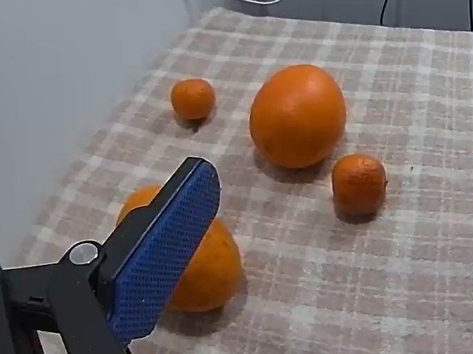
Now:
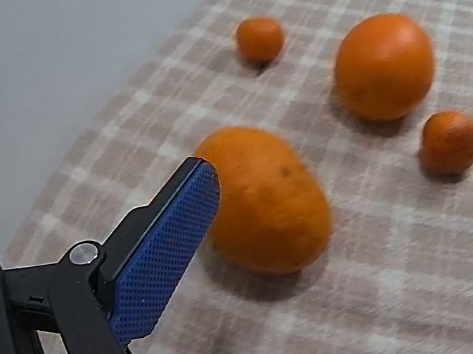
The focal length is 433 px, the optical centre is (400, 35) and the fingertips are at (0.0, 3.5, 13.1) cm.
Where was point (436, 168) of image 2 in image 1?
[346, 210]
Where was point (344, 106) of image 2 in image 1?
[265, 157]
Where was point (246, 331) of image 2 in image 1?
out of view
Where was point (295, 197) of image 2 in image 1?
[219, 243]
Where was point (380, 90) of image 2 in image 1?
[286, 141]
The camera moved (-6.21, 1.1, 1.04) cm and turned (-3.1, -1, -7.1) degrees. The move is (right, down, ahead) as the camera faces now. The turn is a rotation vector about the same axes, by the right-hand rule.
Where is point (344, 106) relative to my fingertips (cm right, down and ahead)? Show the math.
Match in image 1: (265, 157)
Lens distortion: too large to triangulate
Depth ≈ 27.3 cm
Right of the camera = (x − centre x) × depth ÷ focal length = (344 − 400) × 27.3 ÷ 433 = -3.5 cm
Down from the camera = (y − centre y) × depth ÷ focal length = (106 − 35) × 27.3 ÷ 433 = 4.5 cm
From the fingertips = (right, down, depth) − fingertips = (-3.5, 4.5, 27.3) − (0.0, 3.5, 13.1) = (-3.5, 1.0, 14.2) cm
Between the fingers? no
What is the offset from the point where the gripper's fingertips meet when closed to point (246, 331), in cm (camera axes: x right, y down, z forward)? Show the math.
Match in image 1: out of view, so can't triangulate
Depth ≈ 15.5 cm
Right of the camera ≈ -7.1 cm
Down from the camera ≈ 13.6 cm
From the fingertips = (right, down, depth) − fingertips = (-7.1, 13.6, 15.5) − (0.0, 3.5, 13.1) = (-7.1, 10.1, 2.4) cm
Between the fingers? no
